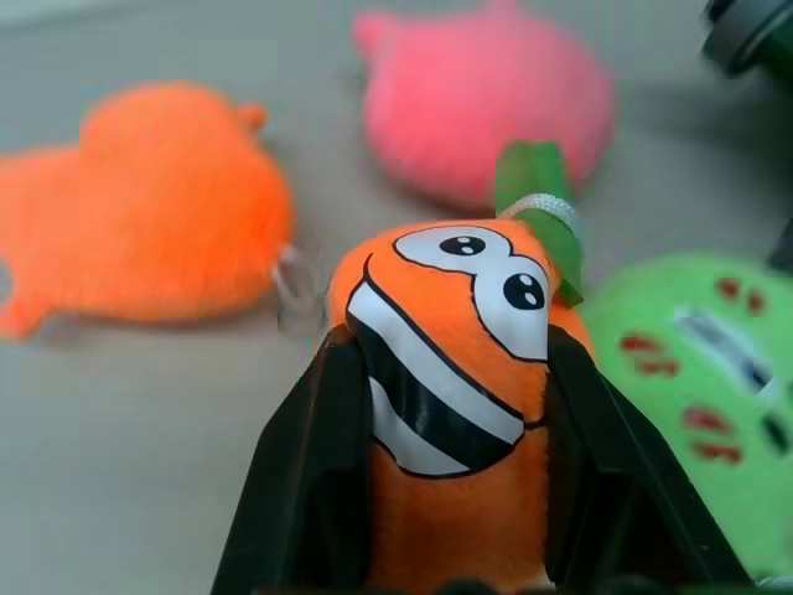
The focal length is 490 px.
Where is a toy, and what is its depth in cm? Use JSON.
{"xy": [464, 83], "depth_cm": 16.7}
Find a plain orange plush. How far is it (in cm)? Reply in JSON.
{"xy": [155, 220], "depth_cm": 14.7}
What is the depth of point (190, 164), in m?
0.153
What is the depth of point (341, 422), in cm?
6.6
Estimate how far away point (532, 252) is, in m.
0.092
